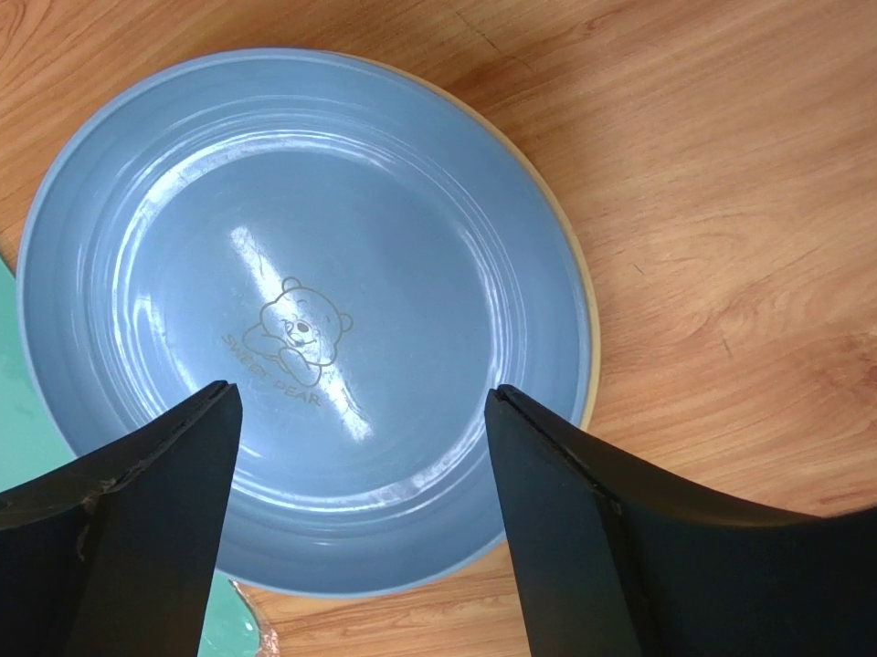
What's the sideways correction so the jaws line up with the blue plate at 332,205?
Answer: left by 0.009 meters
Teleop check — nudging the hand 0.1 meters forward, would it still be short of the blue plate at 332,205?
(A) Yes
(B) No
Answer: B
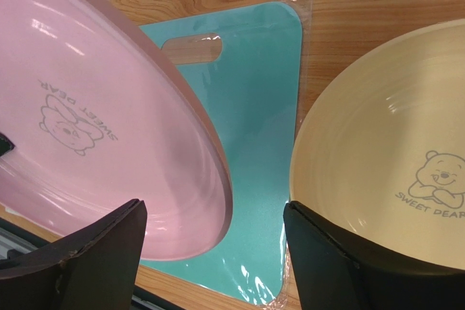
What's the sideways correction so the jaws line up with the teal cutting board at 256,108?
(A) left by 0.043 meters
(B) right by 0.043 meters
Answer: B
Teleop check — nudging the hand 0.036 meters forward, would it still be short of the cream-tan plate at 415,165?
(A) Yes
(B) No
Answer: A
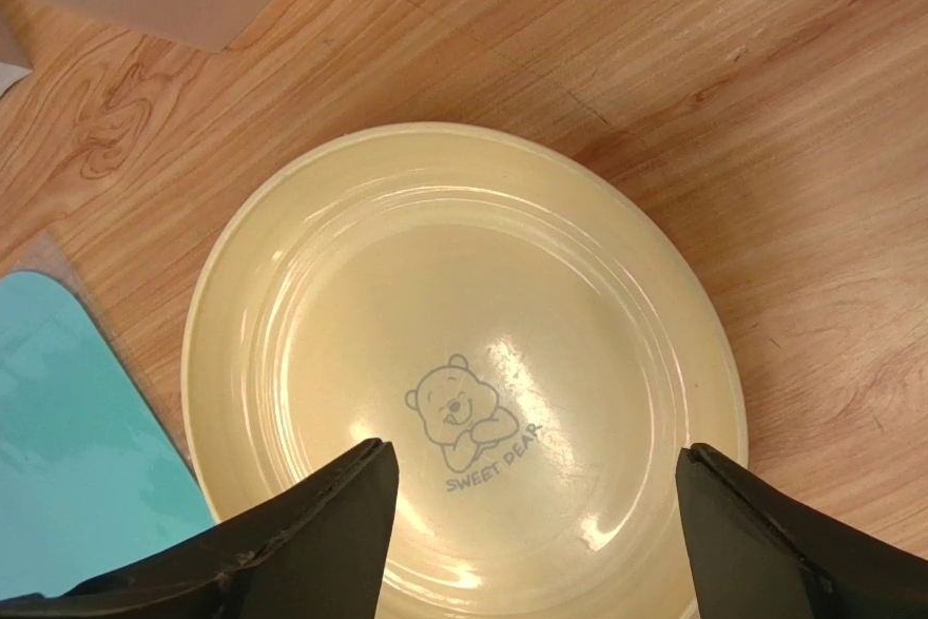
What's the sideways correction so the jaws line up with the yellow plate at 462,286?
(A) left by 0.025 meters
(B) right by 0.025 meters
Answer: A
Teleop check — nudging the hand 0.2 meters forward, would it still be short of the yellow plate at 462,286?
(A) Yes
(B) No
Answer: B
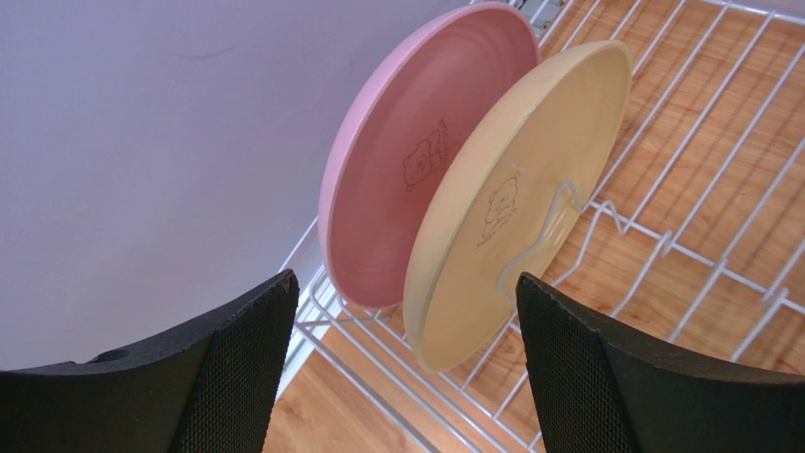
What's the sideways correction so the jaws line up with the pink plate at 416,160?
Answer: right by 0.005 meters
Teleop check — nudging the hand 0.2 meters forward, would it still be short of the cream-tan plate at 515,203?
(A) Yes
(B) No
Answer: B
